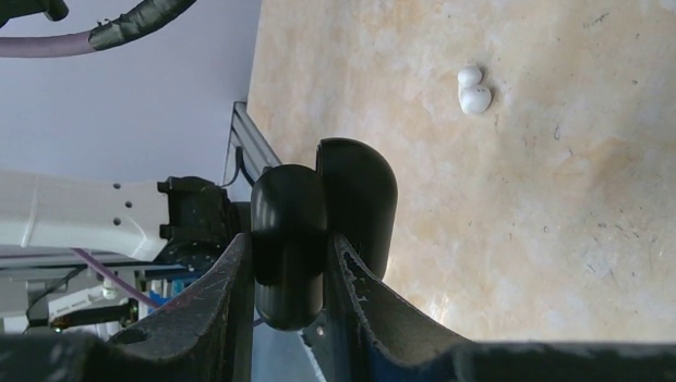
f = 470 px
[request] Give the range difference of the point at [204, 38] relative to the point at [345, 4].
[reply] by 27.1 cm
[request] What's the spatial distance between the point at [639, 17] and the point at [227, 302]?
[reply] About 19.9 cm apart.
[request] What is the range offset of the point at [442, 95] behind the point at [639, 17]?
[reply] 10.9 cm farther.
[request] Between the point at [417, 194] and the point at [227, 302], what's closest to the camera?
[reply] The point at [227, 302] is closer.
